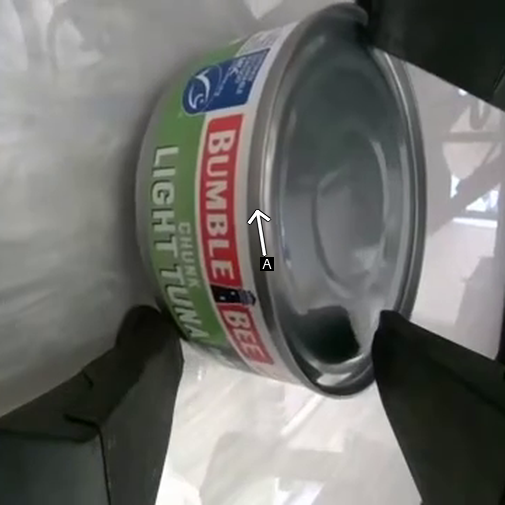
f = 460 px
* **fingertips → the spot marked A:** 1.7 inches.
